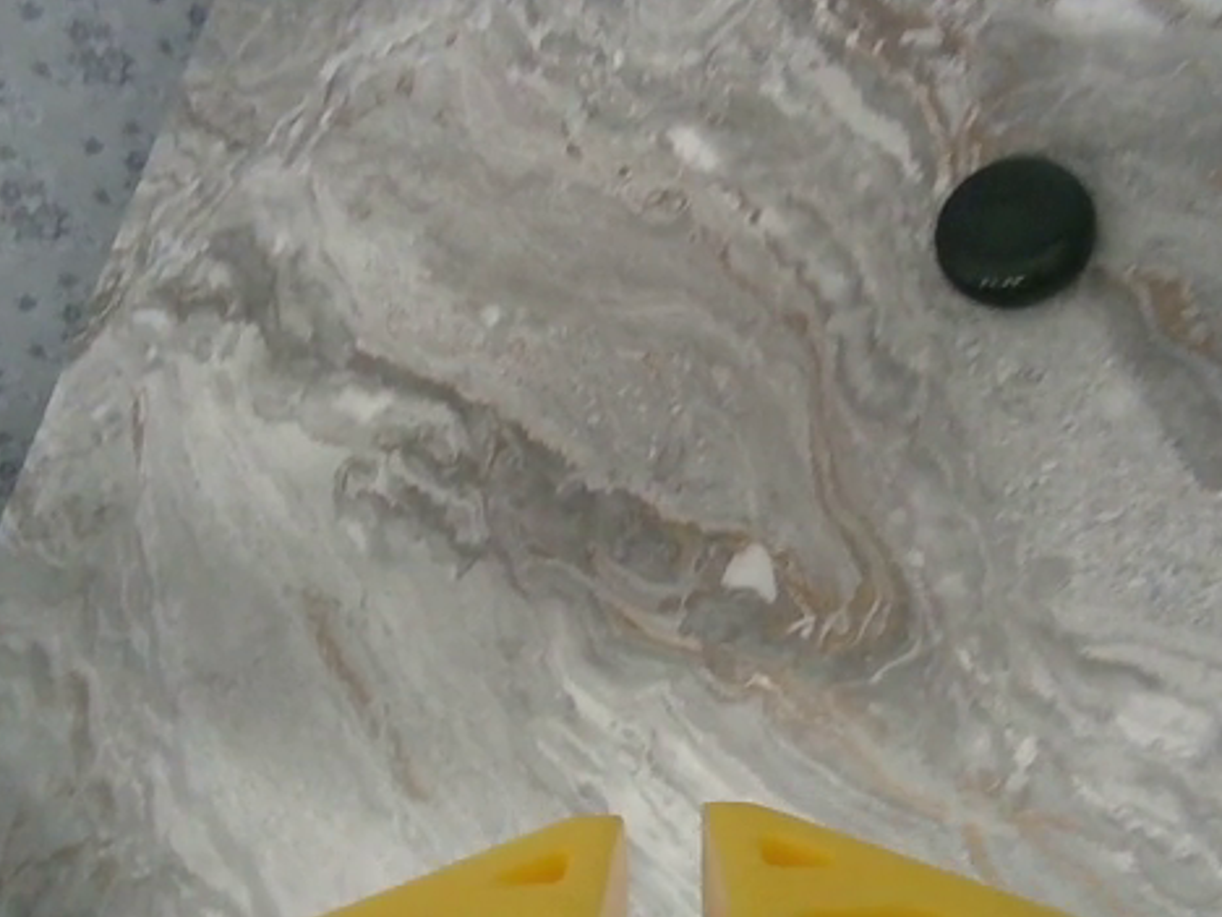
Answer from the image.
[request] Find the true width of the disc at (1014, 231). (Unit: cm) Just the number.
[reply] 4.8
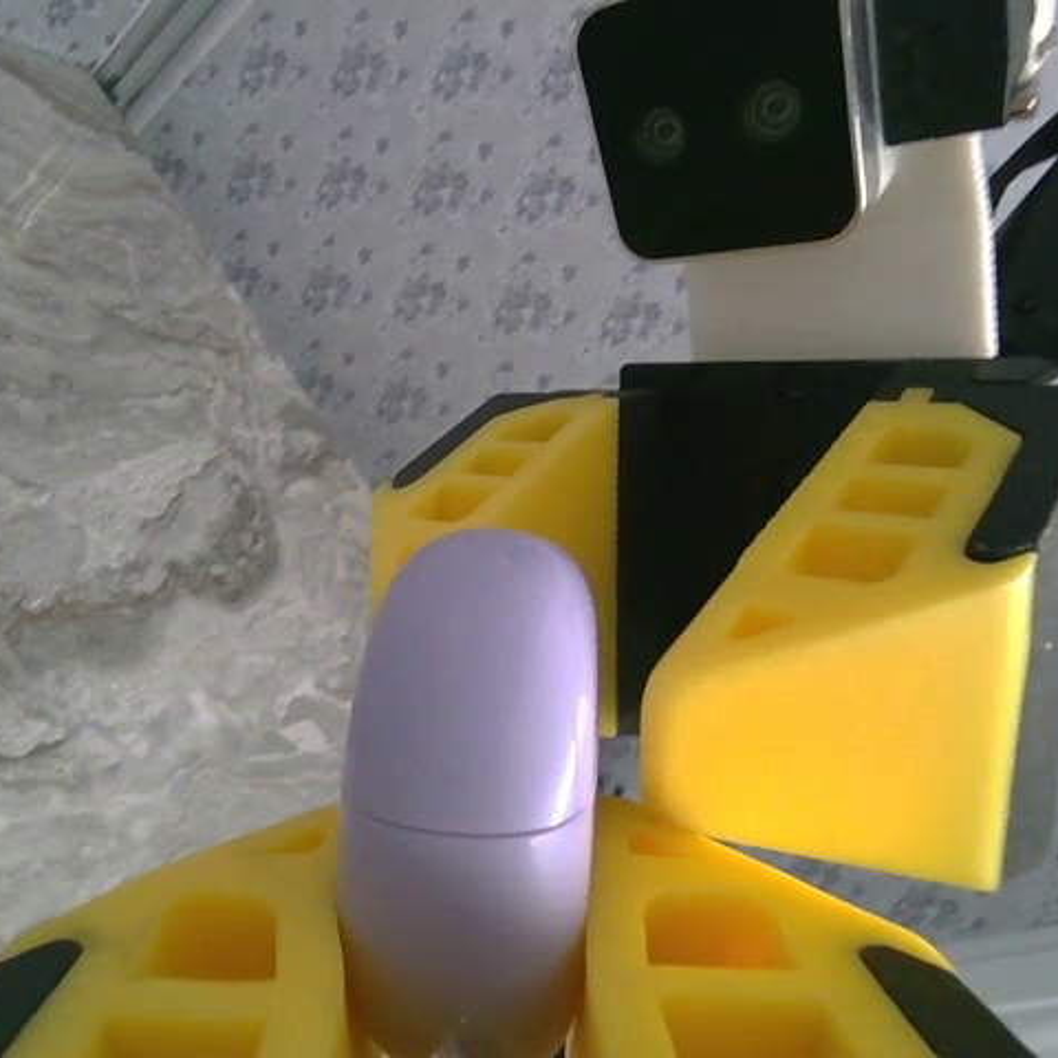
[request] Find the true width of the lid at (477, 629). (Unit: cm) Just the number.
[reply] 1.9
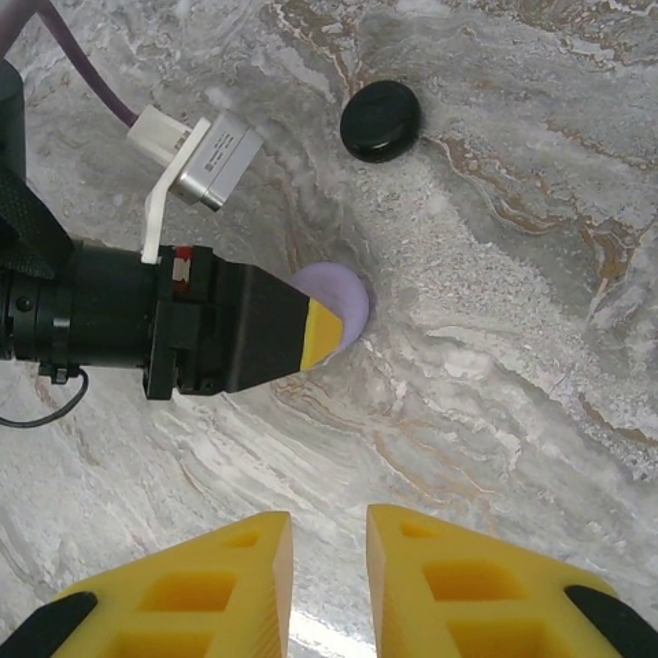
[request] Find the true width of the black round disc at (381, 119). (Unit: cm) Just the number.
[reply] 4.9
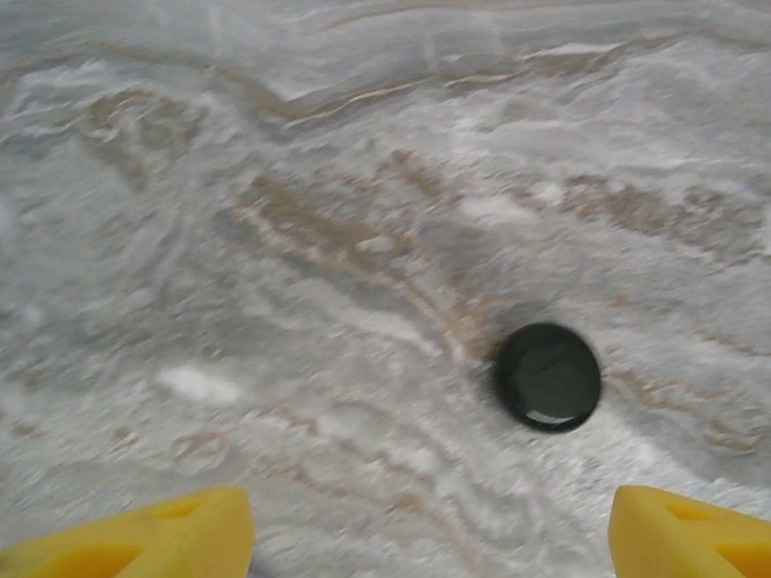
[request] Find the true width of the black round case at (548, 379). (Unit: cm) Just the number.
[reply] 4.8
